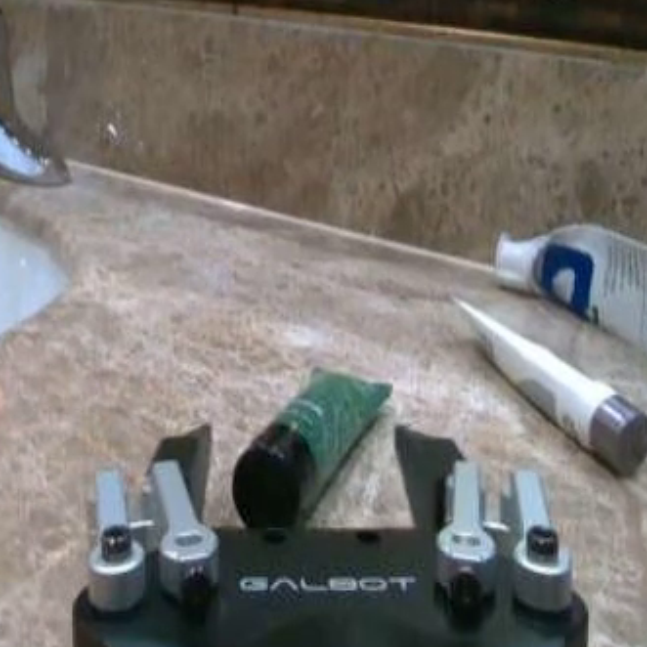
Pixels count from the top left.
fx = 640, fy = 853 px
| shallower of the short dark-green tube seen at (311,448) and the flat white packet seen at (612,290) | the short dark-green tube |
